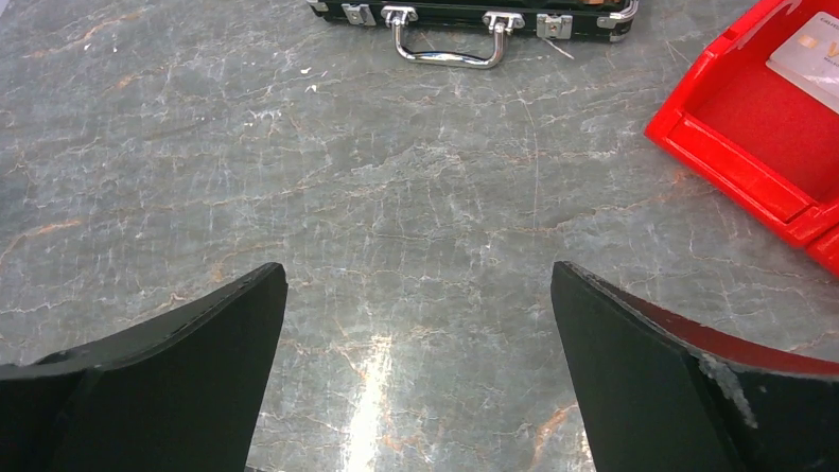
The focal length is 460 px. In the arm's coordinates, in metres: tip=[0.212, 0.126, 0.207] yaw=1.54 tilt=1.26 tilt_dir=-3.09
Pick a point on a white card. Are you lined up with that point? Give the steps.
White card: at (822, 58)
Going straight down, the gripper lands at: (488, 338)
Error right in the picture ~ 0.251 m
Error up in the picture ~ 0.189 m
Picture right, in the arm's axes = (cos(yaw), sin(yaw)) = (cos(1.54), sin(1.54)) = (0.031, 1.000)
Picture up, in the arm's axes = (-sin(yaw), cos(yaw)) = (-1.000, 0.031)
Move = error right * picture right + error up * picture up = 0.251 * (0.031, 1.000) + 0.189 * (-1.000, 0.031) = (-0.181, 0.257) m
New position = tip + move = (0.212, 0.126) + (-0.181, 0.257) = (0.031, 0.383) m
Distance to move = sqrt((-0.181)**2 + 0.257**2) = 0.314 m
Lined up (within 0.02 m)? 0.314 >= 0.02, so no
